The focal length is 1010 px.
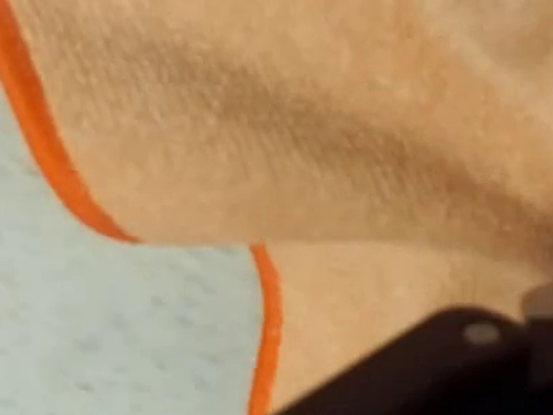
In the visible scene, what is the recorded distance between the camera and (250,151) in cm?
17.5

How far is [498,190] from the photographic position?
0.537 feet

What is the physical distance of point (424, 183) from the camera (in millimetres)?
169

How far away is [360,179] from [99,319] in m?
0.096

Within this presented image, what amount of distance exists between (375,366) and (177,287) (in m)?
0.124

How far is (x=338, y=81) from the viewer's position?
169mm

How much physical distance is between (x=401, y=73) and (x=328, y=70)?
0.013m

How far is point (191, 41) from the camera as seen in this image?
0.570ft

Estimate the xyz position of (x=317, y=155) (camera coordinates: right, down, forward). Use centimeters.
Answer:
(0.7, -0.9, 17.3)

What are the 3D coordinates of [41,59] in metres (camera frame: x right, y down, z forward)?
(-0.040, -0.026, 0.181)

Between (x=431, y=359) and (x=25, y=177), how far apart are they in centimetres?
13.5

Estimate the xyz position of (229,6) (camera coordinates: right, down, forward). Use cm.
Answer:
(-0.8, -3.4, 17.0)

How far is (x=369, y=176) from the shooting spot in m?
0.171

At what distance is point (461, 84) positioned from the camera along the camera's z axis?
0.161 m

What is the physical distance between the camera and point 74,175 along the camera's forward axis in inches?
7.29

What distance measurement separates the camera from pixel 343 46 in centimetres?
16.7
